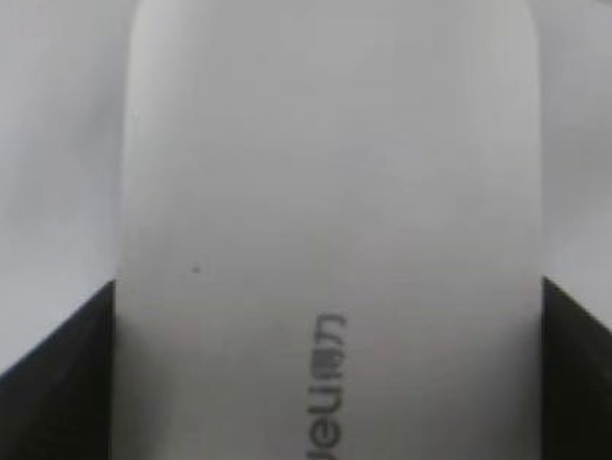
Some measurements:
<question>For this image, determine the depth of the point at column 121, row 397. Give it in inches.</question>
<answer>4.0 inches</answer>
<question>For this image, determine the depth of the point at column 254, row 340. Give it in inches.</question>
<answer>3.9 inches</answer>
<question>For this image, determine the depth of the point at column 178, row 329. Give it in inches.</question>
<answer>4.0 inches</answer>
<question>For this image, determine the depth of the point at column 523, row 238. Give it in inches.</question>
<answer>4.0 inches</answer>
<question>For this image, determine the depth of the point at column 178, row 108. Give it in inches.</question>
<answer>4.0 inches</answer>
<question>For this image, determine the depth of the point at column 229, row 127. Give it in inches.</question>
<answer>4.0 inches</answer>
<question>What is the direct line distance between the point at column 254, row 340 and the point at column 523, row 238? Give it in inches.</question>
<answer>1.6 inches</answer>
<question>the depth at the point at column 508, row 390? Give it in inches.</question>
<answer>4.0 inches</answer>
